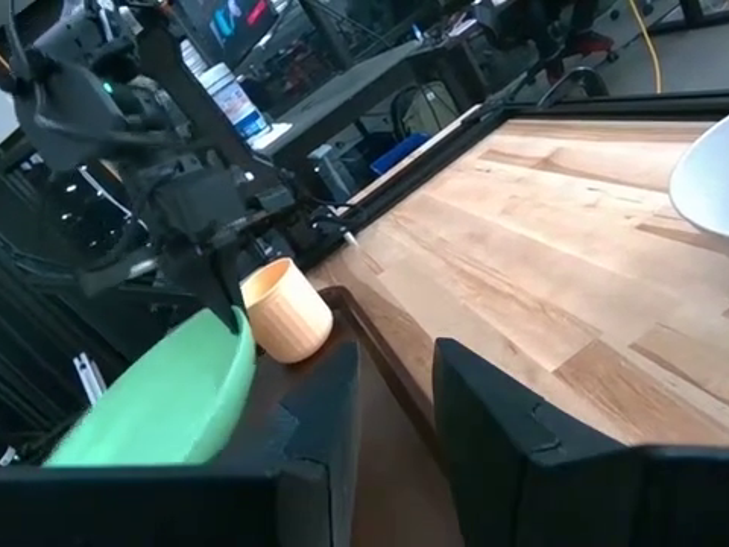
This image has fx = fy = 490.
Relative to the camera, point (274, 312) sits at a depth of 20 inches.
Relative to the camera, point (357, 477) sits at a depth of 14 inches.
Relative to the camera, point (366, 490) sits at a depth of 13 inches.
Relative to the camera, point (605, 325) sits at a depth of 13 inches.
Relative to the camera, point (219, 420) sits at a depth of 12 inches.
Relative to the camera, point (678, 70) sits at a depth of 103 inches.
